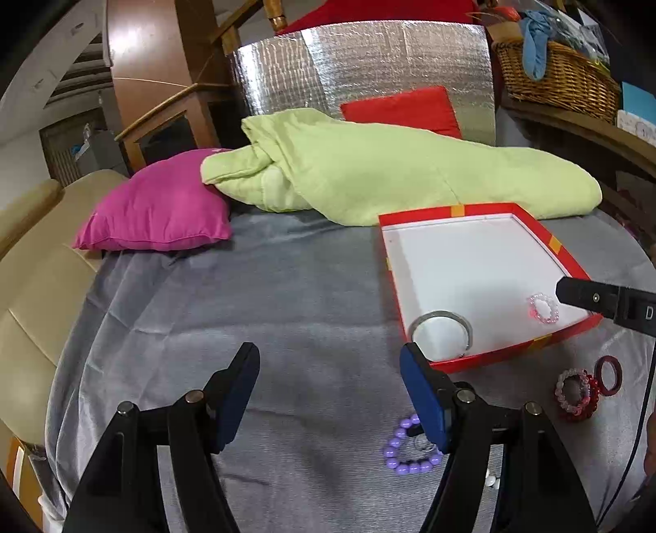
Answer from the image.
Query: Checking: how far is the magenta pillow at (160,209) from my camera right now? A rough figure will do. Use a full sentence.
Result: The z-distance from the camera to the magenta pillow at (160,209) is 416 mm.
Query: Checking: how far is the foil panel at (361,70) from my camera right now? A rough figure will do. Use a full sentence.
Result: The z-distance from the camera to the foil panel at (361,70) is 677 mm.
Query: Checking: how far is the surface at (340,194) from my camera right now? A rough figure will do. Use a full sentence.
Result: The z-distance from the camera to the surface at (340,194) is 393 mm.
Query: Checking: how far is the lime green quilt at (390,176) from my camera right now? A rough figure will do. Use a full sentence.
Result: The z-distance from the camera to the lime green quilt at (390,176) is 377 mm.
Query: Checking: how far is the surface at (504,210) from my camera right now? A rough figure will do. Use a full sentence.
Result: The z-distance from the camera to the surface at (504,210) is 354 mm.
Query: Checking: how far is the surface at (517,133) from my camera right now? A rough figure will do. Use a full sentence.
Result: The z-distance from the camera to the surface at (517,133) is 724 mm.
Query: From where the camera is, is the surface at (440,169) the more distant one compared to the surface at (244,328)? Return a boolean.
Result: True
Query: Find the real distance, not the image one, between the magenta pillow at (160,209) and the lime green quilt at (390,176). A rough figure will do. Use a full sentence.
Result: As the crow flies, the magenta pillow at (160,209) to the lime green quilt at (390,176) is 444 mm.
